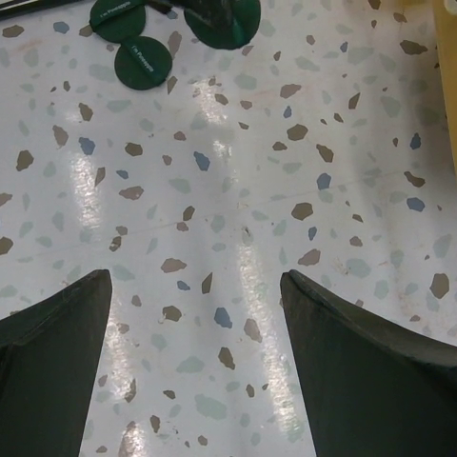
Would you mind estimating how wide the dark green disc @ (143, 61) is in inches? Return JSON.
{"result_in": 2}

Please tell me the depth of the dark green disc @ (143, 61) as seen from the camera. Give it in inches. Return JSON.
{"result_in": 13}

